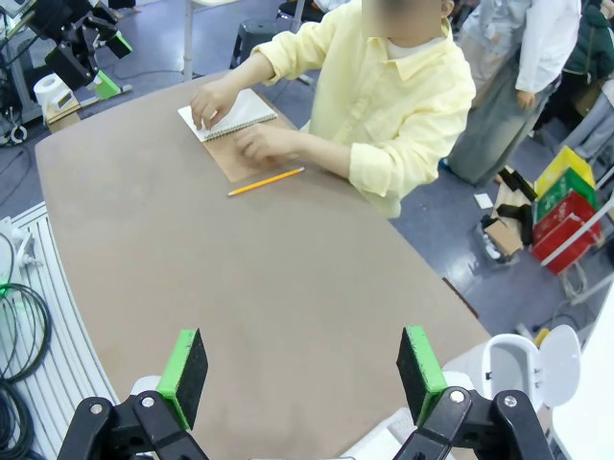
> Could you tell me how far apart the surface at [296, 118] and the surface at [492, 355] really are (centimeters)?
Approx. 199 cm.
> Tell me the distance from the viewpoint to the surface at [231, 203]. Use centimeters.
Approx. 66 cm.
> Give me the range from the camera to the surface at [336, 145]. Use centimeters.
Approx. 70 cm.
